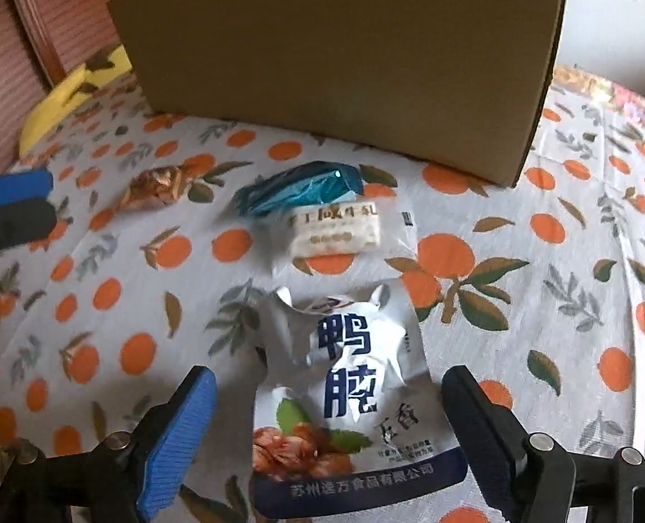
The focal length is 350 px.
> how about the silver duck-snack pouch located at (342, 390), is it farther than 0.042 m from the camera
Return a boolean.
true
> Depth of the white nougat packet located at (337, 233) from the viewer? (in m) Round it. Leave out the unit.
0.14
> How far off is the teal packet located at (298, 184) from whoever took this picture? (in m) Round it. Leave out the unit.
0.16
> Please report the distance between the lens and the copper foil packet located at (157, 186). (in m) Round it. Leave out the unit.
0.18
> Where along the depth axis is the open cardboard box located at (349, 68), counting from the camera? (in m) Round it. Leave out the unit.
0.16
> Tell me if the spot at (219, 83) is farther away than the spot at (544, 329). Return a boolean.
true
